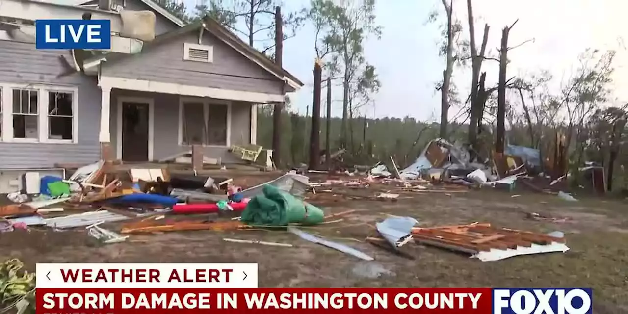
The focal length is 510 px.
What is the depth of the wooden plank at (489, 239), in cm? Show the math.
Edge pixels: (471, 242), (503, 234)
Real size ≈ 30.1 cm
Apparent size = √((503 − 471)² + (242 − 234)²) = 33 px
Distance = focal length × real size / apparent size = 510 × 30.1 / 33 = 465.2 cm
